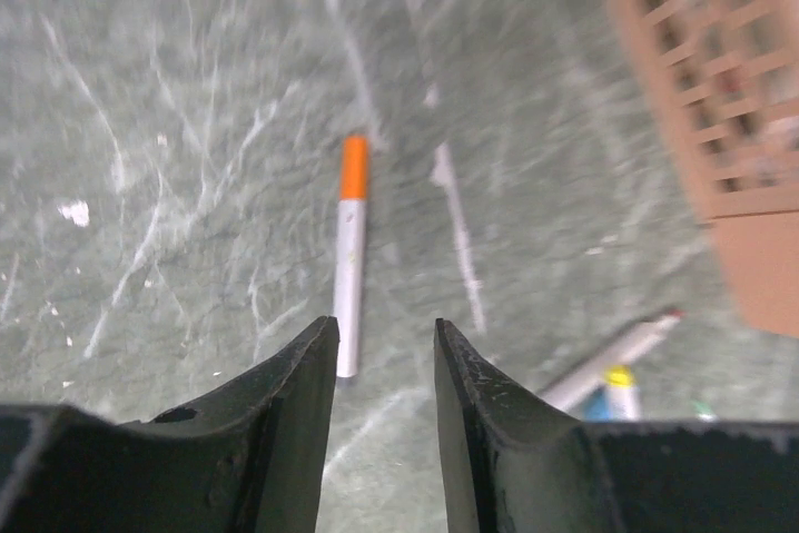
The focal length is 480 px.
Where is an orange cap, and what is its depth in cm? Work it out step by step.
Location: (354, 180)
Opposite edges: (353, 198), (357, 136)
Size in the image = sqrt((357 - 353)^2 + (198 - 136)^2) = 62 px
True size ≈ 3.0 cm
Depth = focal length * true size / size in the image = 480 * 3.0 / 62 = 23.2 cm
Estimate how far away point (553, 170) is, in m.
0.25
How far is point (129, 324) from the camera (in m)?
0.23
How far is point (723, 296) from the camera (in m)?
0.27
